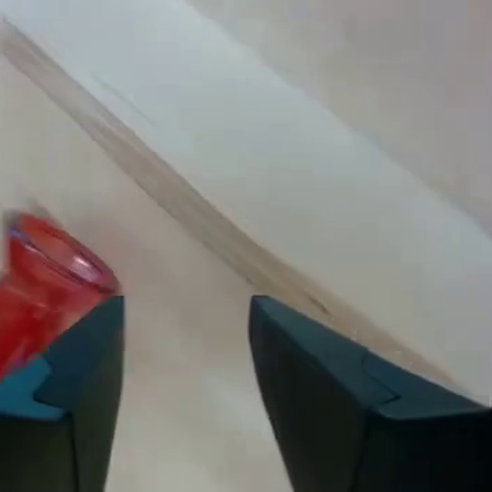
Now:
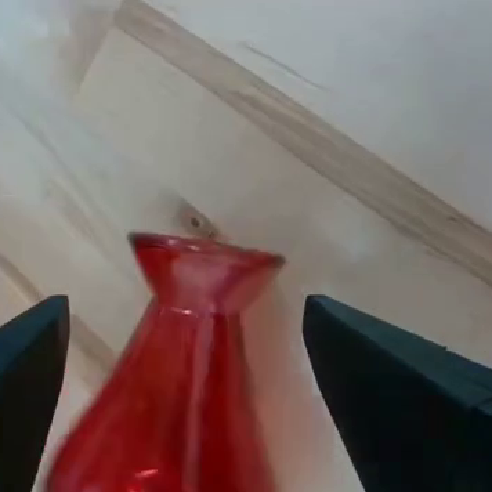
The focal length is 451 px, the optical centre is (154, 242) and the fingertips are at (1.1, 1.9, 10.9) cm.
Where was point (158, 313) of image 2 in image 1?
[3, 286]
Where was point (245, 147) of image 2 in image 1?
[89, 166]
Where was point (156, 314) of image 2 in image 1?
[1, 287]
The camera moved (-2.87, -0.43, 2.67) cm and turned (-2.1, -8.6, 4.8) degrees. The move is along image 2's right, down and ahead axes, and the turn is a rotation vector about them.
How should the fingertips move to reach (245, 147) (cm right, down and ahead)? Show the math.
Match in image 1: (89, 166)
Lens distortion: small
With the camera's turn undone = (89, 166) rotated by (2.1, 8.6, -4.8) degrees = (150, 153)
Parallax in x = 150 − 245 = -95 px
Pixels from centre = 150 − 154 = -4 px
Depth = (focal length × move right − pixels from centre × move ahead) / parallax = (451 × (-2.87) − (-4) × 2.67) / (-95) = (-1294.37 − (-10.68)) / (-95) = -1283.69 / (-95) = 13.5 cm
Right of the camera = (x − centre x) × depth / focal length = (245 − 154) × 13.5 / 451 = 2.7 cm
Down from the camera = (y − centre y) × depth / focal length = (147 − 242) × 13.5 / 451 = -2.8 cm
From the fingertips = (right, down, depth) − fingertips = (2.7, -2.8, 13.5) − (1.1, 1.9, 10.9) = (1.6, -4.7, 2.6) cm
Between the fingers? no
